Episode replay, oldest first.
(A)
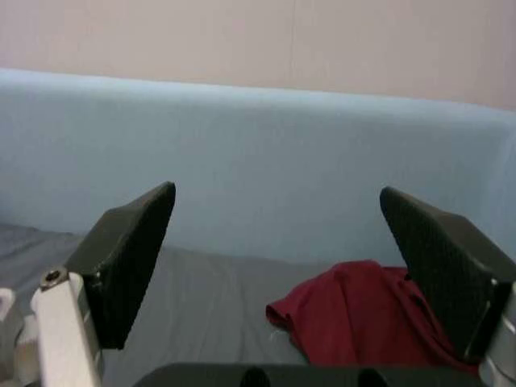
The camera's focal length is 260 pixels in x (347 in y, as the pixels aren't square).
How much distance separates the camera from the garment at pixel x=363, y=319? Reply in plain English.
I'd estimate 46.6 cm.

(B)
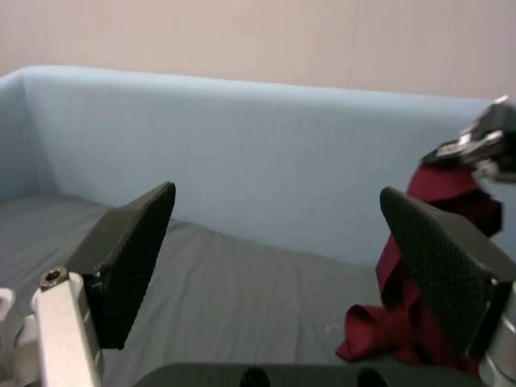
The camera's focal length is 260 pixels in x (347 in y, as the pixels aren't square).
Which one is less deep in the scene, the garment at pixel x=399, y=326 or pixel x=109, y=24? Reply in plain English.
The garment at pixel x=399, y=326 sits closer.

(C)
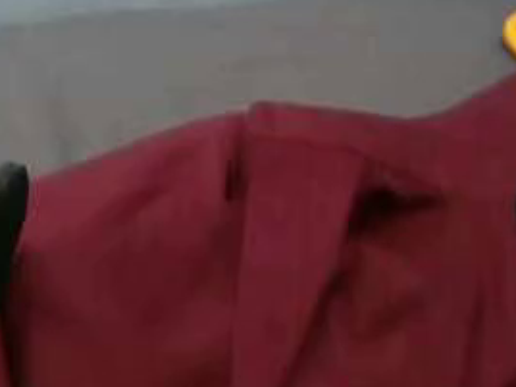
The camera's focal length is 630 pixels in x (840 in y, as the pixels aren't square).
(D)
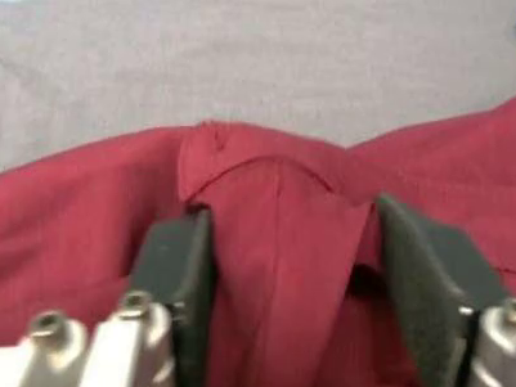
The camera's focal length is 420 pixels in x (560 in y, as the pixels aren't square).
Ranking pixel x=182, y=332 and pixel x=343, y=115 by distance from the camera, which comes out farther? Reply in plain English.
The more distant is pixel x=343, y=115.

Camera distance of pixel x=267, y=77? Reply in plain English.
26.8 cm or so.

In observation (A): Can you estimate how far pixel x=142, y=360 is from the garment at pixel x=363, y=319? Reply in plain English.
That's roughly 38.8 cm.

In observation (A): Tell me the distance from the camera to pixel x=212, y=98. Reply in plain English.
About 72.5 cm from the camera.

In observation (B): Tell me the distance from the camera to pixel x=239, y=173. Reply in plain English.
The camera is 81.1 cm from pixel x=239, y=173.

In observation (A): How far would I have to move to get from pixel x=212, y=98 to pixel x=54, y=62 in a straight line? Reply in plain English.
Approximately 55.4 cm.

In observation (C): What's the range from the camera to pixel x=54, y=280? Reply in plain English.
Depth: 26.6 cm.

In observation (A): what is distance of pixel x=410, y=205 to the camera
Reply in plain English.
About 10.7 cm.

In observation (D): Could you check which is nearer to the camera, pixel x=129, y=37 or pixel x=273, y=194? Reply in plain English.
Closer: pixel x=273, y=194

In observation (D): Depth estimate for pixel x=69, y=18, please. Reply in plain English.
It's roughly 30.0 cm from the lens.

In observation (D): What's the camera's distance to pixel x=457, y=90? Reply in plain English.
26.8 cm.

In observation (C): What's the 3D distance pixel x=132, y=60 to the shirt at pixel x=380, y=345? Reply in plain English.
Somewhere around 27.7 cm.

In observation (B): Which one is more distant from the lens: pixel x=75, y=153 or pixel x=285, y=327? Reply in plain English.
It's pixel x=75, y=153.

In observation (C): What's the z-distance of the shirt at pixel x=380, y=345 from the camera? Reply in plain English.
Maybe 28.0 cm.

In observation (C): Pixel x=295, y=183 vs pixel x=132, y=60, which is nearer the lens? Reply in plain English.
Pretty sure it's pixel x=295, y=183.

